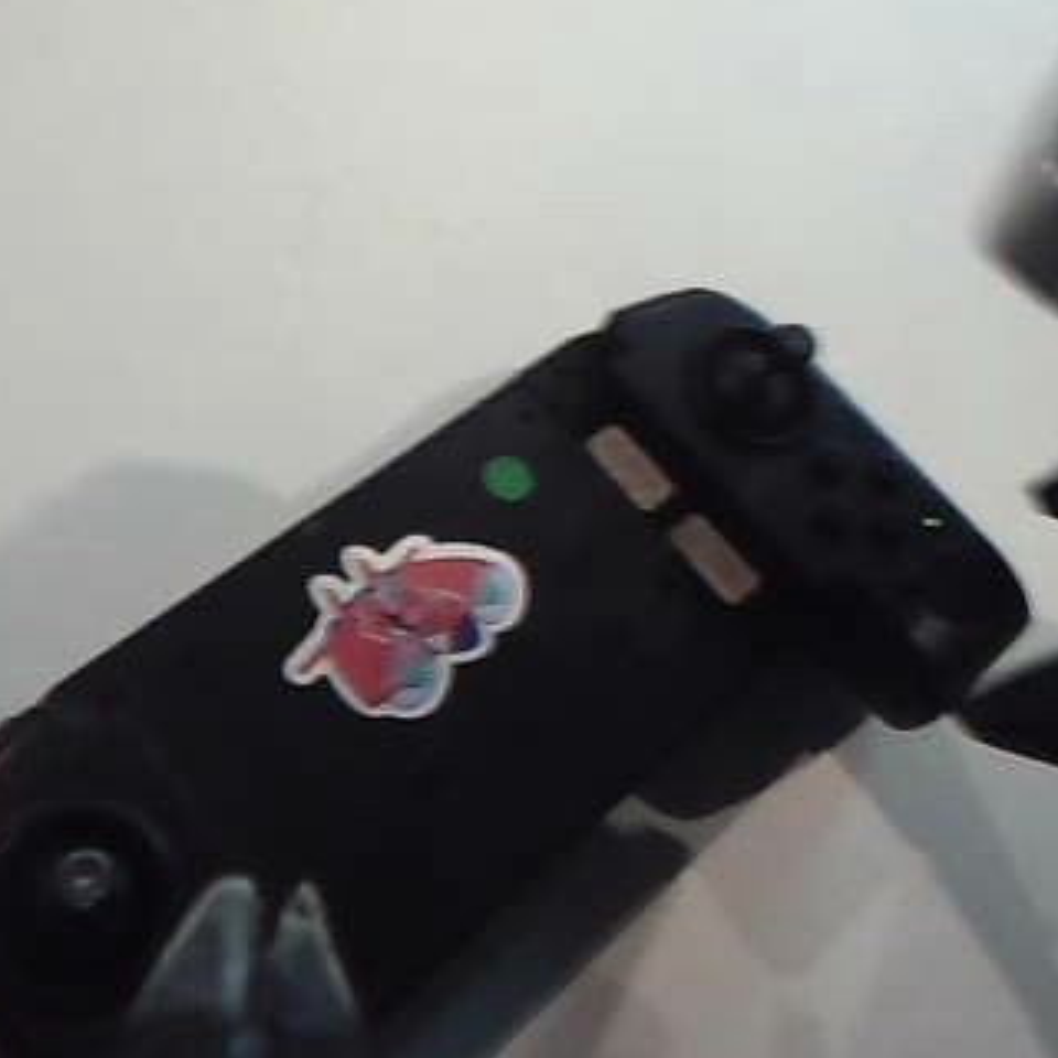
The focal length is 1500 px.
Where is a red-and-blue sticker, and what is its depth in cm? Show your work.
Position in the image: (411, 613)
Endpoints: (308, 593), (490, 652)
Apparent size = sqrt((490 - 308)**2 + (652 - 593)**2) = 191 px
Physical size ~ 3.7 cm
Distance from the camera = focal length * physical size / apparent size = 1500 * 3.7 / 191 = 29.1 cm
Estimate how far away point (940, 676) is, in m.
0.30
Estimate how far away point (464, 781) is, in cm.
27.8
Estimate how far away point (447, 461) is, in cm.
31.2
